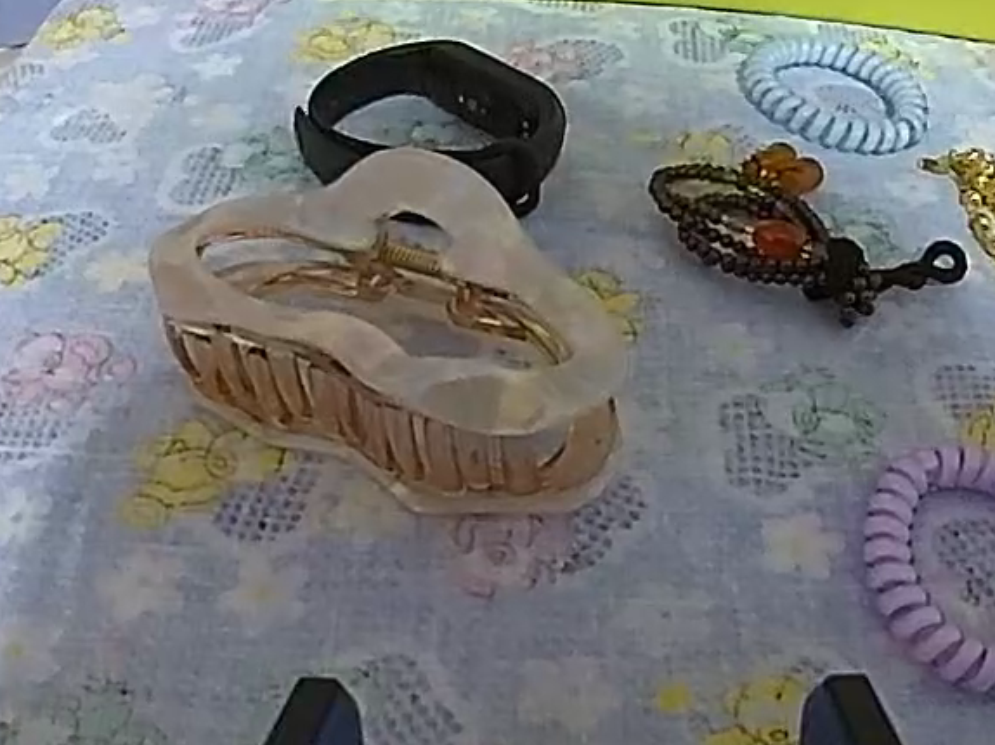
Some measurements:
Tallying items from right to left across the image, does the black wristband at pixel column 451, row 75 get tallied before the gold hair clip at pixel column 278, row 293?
Yes

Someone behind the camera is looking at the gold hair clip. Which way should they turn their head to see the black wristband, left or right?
Right

